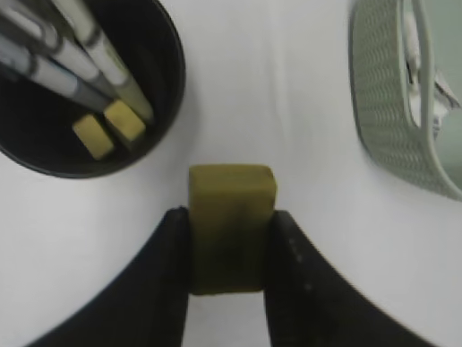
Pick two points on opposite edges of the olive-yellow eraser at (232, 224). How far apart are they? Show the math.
True size: about 3.5 cm
Edge pixels: (232, 164), (232, 292)
Apparent size = 292 - 164 = 128 px
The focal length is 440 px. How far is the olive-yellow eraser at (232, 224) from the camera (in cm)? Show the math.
Distance from the camera = focal length * true size / apparent size = 440 * 3.5 / 128 = 12.0 cm
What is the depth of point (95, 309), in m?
0.073
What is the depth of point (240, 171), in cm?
11.6
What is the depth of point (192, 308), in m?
0.270
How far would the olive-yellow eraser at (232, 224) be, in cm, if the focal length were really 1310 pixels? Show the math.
Distance from the camera = focal length * true size / apparent size = 1310 * 3.5 / 128 = 35.8 cm
